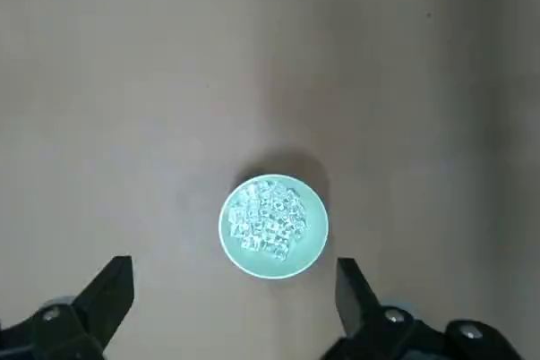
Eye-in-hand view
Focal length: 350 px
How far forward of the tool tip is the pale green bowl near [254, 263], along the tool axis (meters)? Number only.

0.282

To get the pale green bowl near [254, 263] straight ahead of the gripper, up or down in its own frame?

down

